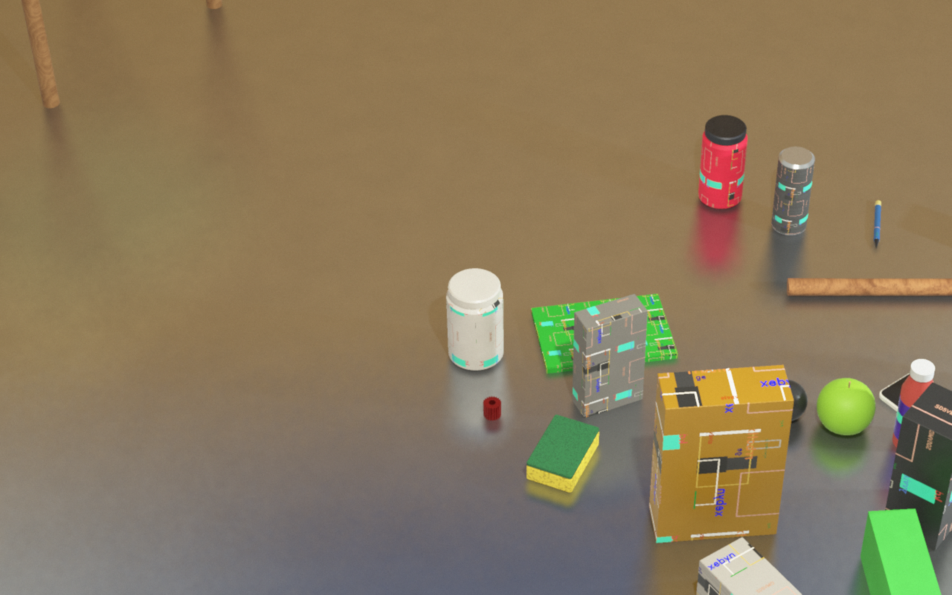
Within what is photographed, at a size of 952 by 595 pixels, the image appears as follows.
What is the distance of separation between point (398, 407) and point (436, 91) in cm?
74.8

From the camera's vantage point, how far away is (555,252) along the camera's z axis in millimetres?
2842

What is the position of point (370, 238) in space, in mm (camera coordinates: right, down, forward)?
(-161, -90, 2875)

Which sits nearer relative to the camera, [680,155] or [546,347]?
[546,347]

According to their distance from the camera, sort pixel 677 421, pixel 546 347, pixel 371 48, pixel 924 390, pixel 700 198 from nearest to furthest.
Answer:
pixel 677 421 → pixel 924 390 → pixel 546 347 → pixel 700 198 → pixel 371 48

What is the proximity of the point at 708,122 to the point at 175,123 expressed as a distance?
88.1 centimetres

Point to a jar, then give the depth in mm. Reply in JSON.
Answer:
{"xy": [723, 161], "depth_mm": 2844}

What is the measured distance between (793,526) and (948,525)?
193 millimetres

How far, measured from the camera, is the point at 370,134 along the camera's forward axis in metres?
3.073

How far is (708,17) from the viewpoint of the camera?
3.310 metres

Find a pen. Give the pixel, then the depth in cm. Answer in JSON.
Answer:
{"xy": [877, 222], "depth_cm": 286.7}

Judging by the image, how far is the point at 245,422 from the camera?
2.585 meters

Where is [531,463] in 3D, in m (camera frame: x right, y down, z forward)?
(0.072, 0.217, 2.474)

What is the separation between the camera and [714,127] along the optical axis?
2840mm

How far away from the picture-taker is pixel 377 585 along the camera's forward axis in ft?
7.764

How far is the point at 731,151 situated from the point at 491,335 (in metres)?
0.503

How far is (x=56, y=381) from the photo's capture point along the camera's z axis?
8.702 ft

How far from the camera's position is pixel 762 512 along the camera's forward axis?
7.829 ft

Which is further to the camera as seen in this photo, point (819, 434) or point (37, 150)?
point (37, 150)
